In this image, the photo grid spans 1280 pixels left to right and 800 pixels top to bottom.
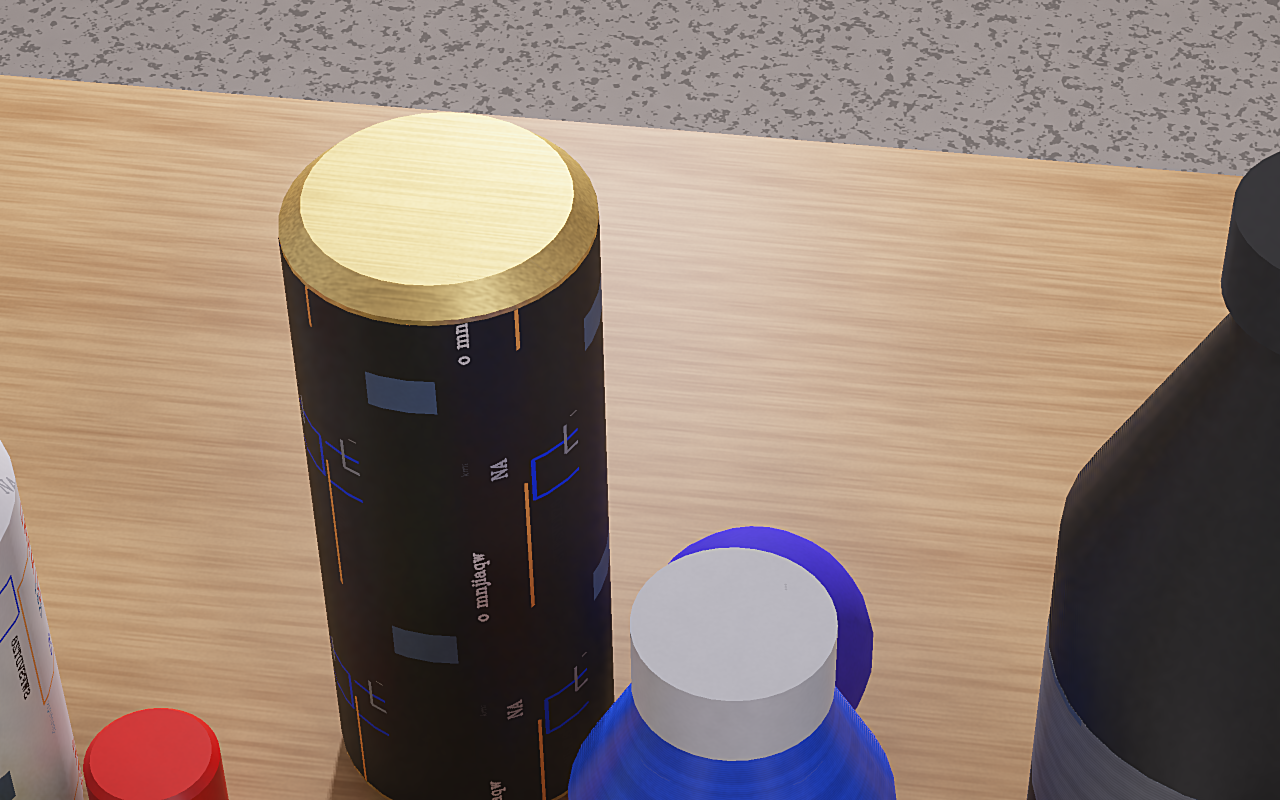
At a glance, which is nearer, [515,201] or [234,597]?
[515,201]

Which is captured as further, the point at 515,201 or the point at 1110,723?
the point at 515,201

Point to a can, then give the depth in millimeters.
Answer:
(455, 450), 485 millimeters

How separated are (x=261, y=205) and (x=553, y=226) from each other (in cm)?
23.0

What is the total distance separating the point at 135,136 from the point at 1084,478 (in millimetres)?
358

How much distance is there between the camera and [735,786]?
42.4 cm

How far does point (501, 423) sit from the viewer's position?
0.483m

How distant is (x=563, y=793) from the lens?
1.820 ft

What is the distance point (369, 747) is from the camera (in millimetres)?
548

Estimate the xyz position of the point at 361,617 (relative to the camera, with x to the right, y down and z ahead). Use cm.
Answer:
(-5.0, 3.9, 52.2)

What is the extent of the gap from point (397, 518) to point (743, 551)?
3.38 inches

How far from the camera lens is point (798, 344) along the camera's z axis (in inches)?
25.74

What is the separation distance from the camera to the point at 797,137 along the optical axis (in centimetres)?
189.1

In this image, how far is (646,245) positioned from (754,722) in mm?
277

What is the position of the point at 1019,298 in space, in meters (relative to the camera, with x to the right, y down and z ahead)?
(0.086, -0.023, 0.664)

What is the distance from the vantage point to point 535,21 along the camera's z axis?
1.988m

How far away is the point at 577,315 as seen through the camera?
48.1cm

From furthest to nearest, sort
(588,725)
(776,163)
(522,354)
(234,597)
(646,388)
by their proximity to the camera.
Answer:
(776,163) → (646,388) → (234,597) → (588,725) → (522,354)
